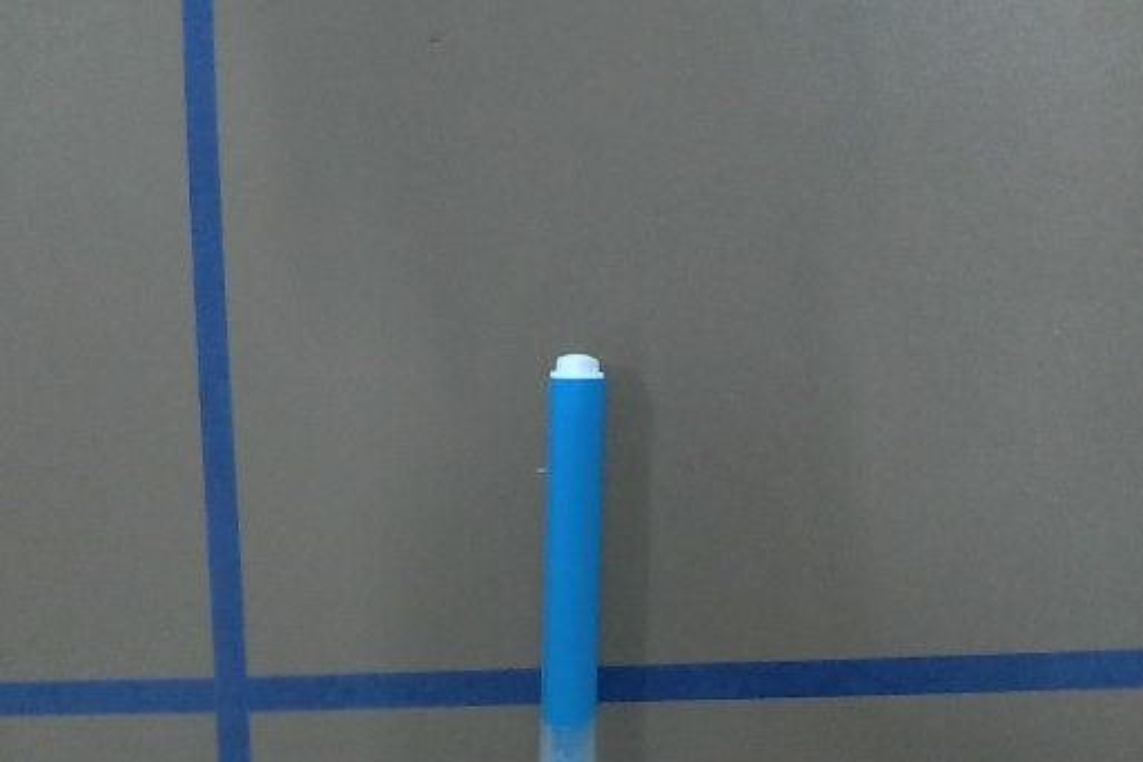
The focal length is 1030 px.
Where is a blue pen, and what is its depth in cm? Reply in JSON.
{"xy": [575, 379], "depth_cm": 27.6}
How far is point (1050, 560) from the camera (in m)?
0.272
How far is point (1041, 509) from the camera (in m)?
0.273
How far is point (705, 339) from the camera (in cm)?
28.7
